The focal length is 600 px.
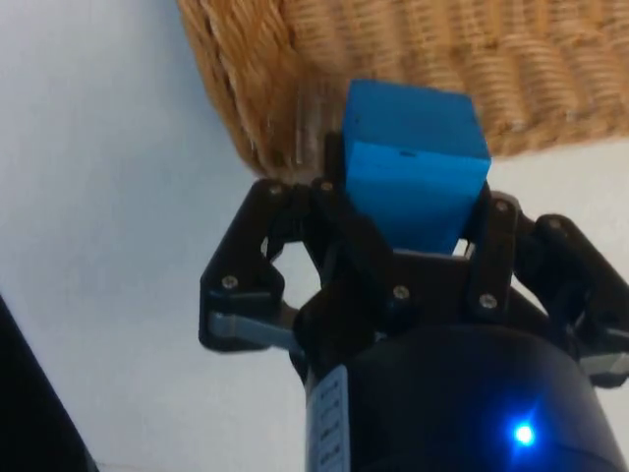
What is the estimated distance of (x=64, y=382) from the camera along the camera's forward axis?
487 millimetres

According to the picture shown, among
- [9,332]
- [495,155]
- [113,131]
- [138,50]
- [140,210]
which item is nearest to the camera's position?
[495,155]

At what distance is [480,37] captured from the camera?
0.957ft

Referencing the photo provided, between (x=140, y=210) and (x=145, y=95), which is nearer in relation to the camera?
(x=145, y=95)

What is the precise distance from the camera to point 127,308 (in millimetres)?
431

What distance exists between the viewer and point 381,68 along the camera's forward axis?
0.294 m

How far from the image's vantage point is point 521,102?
11.11 inches

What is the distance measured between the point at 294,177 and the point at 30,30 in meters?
0.149

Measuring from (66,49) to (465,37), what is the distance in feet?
0.650

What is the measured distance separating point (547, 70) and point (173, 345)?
323 mm

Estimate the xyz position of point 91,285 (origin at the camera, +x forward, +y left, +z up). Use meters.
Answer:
(0.414, 0.155, -0.027)

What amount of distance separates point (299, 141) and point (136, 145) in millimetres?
106

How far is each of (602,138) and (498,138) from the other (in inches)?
1.86

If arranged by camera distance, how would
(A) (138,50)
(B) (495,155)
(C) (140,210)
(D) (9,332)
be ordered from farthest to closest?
(D) (9,332) → (C) (140,210) → (A) (138,50) → (B) (495,155)

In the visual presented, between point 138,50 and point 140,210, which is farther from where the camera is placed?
point 140,210

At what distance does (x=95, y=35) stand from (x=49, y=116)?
0.057m

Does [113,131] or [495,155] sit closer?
[495,155]

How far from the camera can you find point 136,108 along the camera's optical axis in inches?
12.84

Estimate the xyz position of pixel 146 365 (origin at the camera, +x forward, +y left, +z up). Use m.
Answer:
(0.476, 0.134, -0.094)

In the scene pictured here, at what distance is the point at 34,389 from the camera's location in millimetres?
493

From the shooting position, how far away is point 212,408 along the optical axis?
52.1 cm

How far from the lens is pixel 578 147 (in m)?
0.352

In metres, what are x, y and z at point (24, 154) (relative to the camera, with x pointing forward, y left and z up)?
(0.343, 0.166, 0.052)
